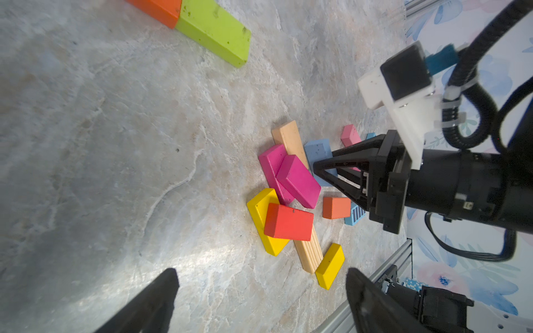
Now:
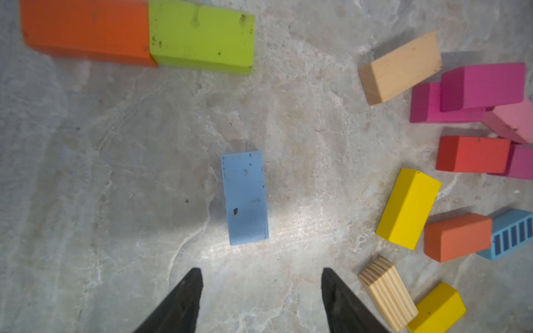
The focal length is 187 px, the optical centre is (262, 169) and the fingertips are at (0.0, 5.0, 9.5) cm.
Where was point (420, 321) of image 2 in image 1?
[325, 268]
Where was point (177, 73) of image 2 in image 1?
[187, 41]
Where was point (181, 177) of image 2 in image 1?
[175, 126]
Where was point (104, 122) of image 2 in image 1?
[108, 50]
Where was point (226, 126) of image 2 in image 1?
[218, 98]
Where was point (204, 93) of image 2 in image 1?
[205, 66]
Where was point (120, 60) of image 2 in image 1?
[144, 6]
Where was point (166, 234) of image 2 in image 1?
[151, 178]
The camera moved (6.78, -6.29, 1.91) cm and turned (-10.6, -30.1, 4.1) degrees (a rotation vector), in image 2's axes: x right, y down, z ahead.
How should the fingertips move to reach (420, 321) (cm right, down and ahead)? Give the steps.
In image 1: (325, 268)
Lens distortion: small
With the camera's turn undone = (325, 268) rotated by (10.6, 30.1, -4.1) degrees = (469, 247)
Parallax in y = 247 − 321 = -74 px
Pixels from centre = 247 − 169 = 78 px
Depth = (focal length × move down − pixels from centre × move ahead) ÷ parallax = (187 × (-6.29) − 78 × 1.91) ÷ (-74) = (-1176.23 − 148.98) ÷ (-74) = -1325.21 ÷ (-74) = 17.9 cm
Right of the camera ≈ 15.2 cm
Down from the camera ≈ 13.7 cm
Offset = (right, down, depth) − fingertips = (15.2, 13.7, 17.9) − (0.0, 5.0, 9.5) = (15.2, 8.7, 8.4) cm
If I closed now, would that point be between the fingertips? no
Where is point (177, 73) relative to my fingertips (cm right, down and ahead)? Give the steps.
In image 1: (187, 41)
Lens distortion: small
With the camera's turn undone = (187, 41) rotated by (10.6, 30.1, -4.1) degrees = (275, -1)
Parallax in x = 275 − 177 = 98 px
Pixels from centre = 275 − 262 = 13 px
Depth = (focal length × move right − pixels from centre × move ahead) ÷ parallax = (187 × 6.78 − 13 × 1.91) ÷ 98 = (1267.86 − 24.83) ÷ 98 = 1243.03 ÷ 98 = 12.7 cm
Right of the camera ≈ -5.8 cm
Down from the camera ≈ -6.2 cm
Offset = (right, down, depth) − fingertips = (-5.8, -6.2, 12.7) − (0.0, 5.0, 9.5) = (-5.8, -11.2, 3.2) cm
If I closed now, would that point be between the fingertips? no
